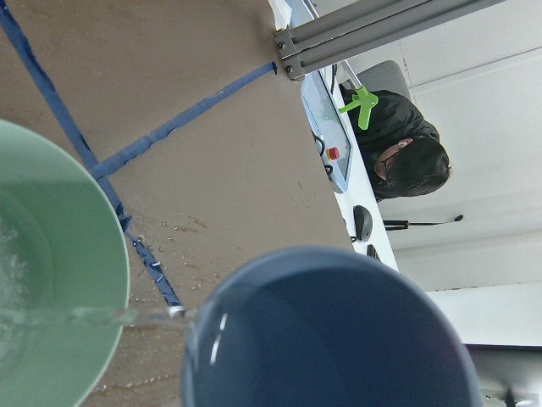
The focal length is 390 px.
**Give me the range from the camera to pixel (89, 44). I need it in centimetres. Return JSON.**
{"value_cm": 25.5}

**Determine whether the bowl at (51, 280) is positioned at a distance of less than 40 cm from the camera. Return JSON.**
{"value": true}

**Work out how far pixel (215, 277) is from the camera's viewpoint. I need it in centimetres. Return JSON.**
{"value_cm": 32.5}

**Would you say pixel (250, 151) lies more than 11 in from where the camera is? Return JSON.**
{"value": true}

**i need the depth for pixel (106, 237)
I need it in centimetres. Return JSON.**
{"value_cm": 19.0}

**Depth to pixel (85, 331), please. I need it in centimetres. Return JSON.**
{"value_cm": 18.0}

